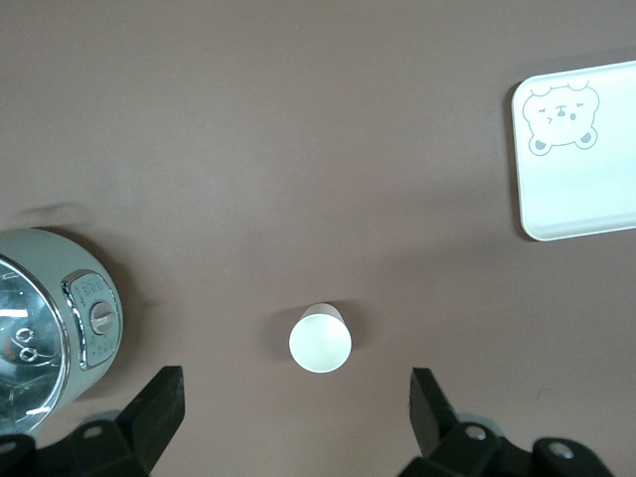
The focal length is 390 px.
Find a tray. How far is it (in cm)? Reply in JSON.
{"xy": [572, 116], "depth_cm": 51.4}
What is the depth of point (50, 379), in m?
0.469
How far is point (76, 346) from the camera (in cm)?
44.1
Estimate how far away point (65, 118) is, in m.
0.524
